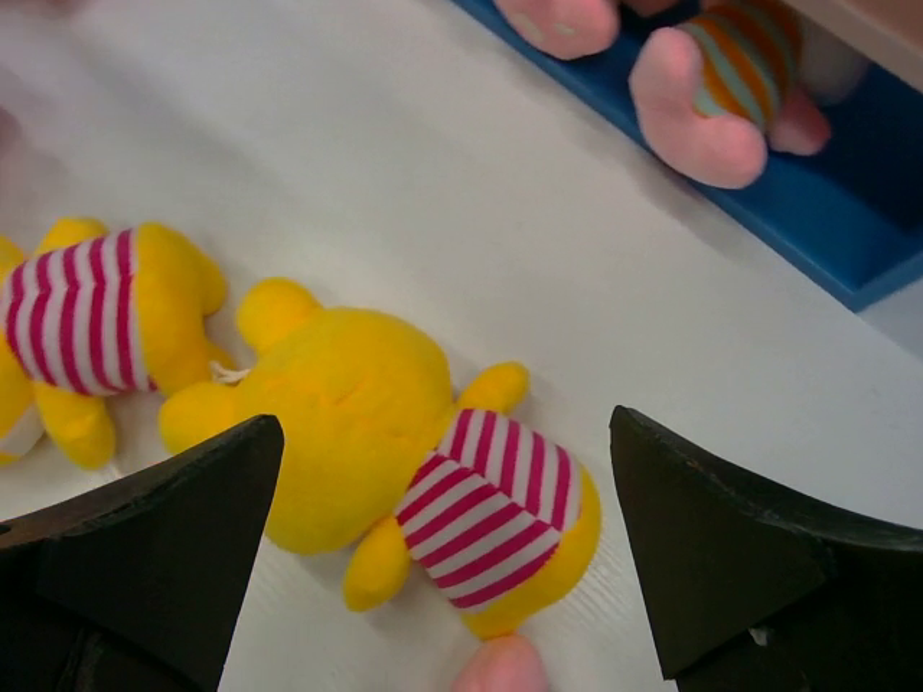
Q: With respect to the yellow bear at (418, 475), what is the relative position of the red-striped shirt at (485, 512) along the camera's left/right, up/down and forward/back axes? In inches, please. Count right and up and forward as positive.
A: 1.1, -0.5, -0.4
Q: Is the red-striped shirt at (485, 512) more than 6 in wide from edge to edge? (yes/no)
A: no
